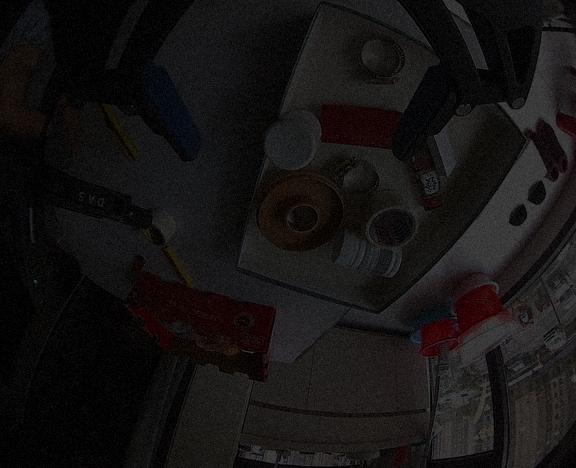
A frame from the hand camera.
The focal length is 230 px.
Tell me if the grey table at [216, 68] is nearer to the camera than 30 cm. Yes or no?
yes

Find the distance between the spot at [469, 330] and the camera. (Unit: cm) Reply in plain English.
From the lens, the spot at [469, 330] is about 79.3 cm away.

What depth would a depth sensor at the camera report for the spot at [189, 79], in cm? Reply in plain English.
The range from the camera to the spot at [189, 79] is 16.7 cm.

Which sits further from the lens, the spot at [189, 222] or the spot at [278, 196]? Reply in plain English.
From the camera's viewpoint, the farther of the spot at [278, 196] and the spot at [189, 222] is the spot at [189, 222].

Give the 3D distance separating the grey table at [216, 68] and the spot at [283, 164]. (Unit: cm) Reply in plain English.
The estimated distance from the spot at [283, 164] to the grey table at [216, 68] is 12.1 cm.

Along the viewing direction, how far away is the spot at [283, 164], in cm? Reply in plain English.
The z-distance from the camera to the spot at [283, 164] is 14.4 cm.

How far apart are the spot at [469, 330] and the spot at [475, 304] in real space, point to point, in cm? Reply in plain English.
The estimated distance from the spot at [475, 304] to the spot at [469, 330] is 14.2 cm.

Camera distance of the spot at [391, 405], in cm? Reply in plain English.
Measured from the camera, the spot at [391, 405] is 95.7 cm away.

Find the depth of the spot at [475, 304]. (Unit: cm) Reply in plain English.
The distance between the lens and the spot at [475, 304] is 83.6 cm.

